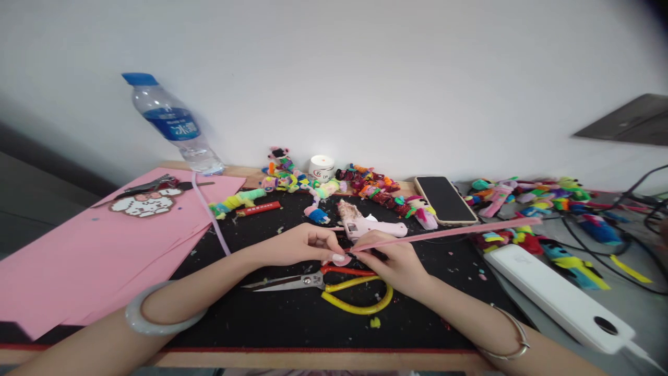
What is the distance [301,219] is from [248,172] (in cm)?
21.3

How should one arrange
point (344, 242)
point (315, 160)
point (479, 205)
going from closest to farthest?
1. point (344, 242)
2. point (315, 160)
3. point (479, 205)

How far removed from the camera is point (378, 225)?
295 millimetres

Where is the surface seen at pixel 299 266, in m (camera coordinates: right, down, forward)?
(-0.052, 0.159, 0.252)

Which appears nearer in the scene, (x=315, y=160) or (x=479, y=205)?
(x=315, y=160)

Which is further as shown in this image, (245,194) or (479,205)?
(479,205)

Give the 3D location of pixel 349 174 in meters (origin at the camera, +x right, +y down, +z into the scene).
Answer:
(0.032, -0.040, 0.348)

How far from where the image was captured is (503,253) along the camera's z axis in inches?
10.98

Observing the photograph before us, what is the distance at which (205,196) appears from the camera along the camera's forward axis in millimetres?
330

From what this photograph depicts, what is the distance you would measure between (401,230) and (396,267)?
0.11 metres

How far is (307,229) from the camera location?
232 millimetres

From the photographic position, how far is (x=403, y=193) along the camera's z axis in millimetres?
414

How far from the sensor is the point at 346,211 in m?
0.31

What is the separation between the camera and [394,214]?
35.0cm

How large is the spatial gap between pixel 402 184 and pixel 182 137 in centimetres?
47.6

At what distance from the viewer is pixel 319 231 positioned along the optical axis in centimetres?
23.3

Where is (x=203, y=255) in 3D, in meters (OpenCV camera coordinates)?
(-0.199, 0.135, 0.250)

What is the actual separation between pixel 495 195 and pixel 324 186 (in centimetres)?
36.8

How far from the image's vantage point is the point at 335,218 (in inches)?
12.74

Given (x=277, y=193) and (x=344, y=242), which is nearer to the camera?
(x=344, y=242)

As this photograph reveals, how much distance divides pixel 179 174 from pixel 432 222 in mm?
543

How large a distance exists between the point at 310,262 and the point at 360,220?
12.2 cm

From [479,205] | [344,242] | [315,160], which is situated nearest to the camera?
[344,242]
